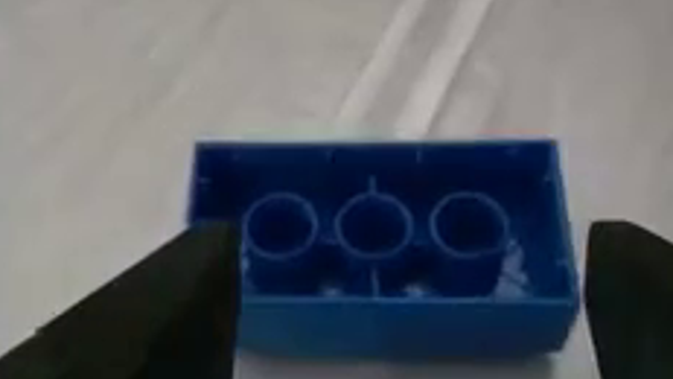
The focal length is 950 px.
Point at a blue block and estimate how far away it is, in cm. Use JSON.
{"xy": [409, 240], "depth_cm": 15.8}
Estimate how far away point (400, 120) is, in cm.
20.1
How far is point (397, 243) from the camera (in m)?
0.16
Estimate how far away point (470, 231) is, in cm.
16.3
